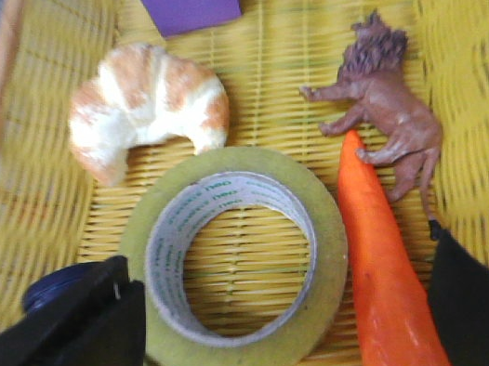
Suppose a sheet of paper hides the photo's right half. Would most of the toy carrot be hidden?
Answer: yes
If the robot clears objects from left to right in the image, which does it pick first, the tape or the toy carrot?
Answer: the tape
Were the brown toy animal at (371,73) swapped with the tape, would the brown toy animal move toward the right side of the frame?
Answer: no
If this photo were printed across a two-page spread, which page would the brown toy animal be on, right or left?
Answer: right
